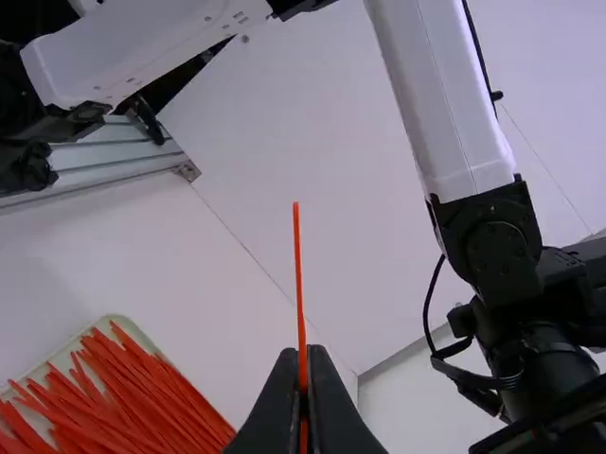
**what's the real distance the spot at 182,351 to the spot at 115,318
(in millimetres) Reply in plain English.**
The direct distance between the spot at 182,351 and the spot at 115,318 works out to 105 millimetres.

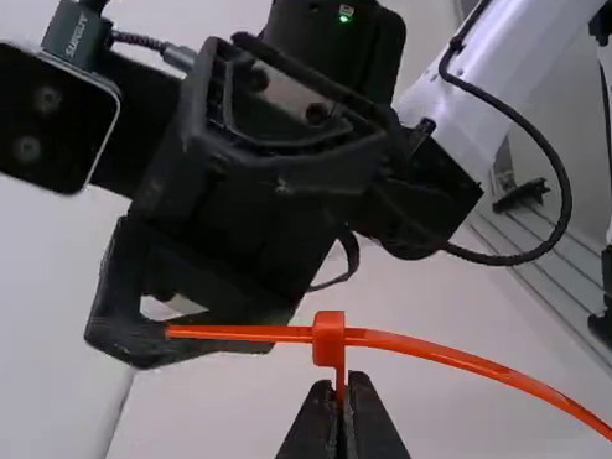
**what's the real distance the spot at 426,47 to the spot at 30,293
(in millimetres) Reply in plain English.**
The direct distance between the spot at 426,47 and the spot at 30,293 works out to 762 millimetres.

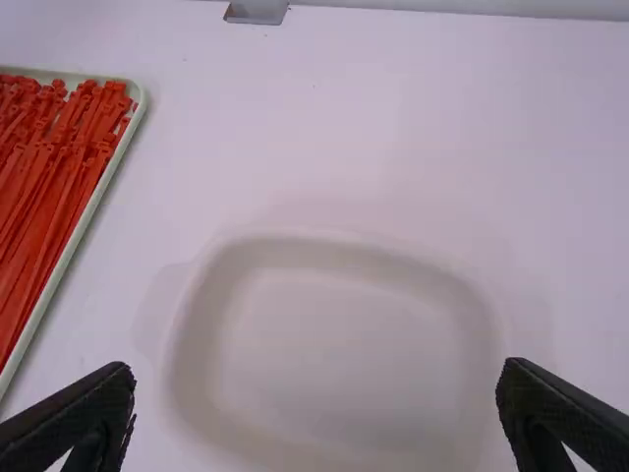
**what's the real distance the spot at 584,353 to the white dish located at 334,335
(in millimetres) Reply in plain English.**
The direct distance between the spot at 584,353 and the white dish located at 334,335 works out to 153 millimetres.

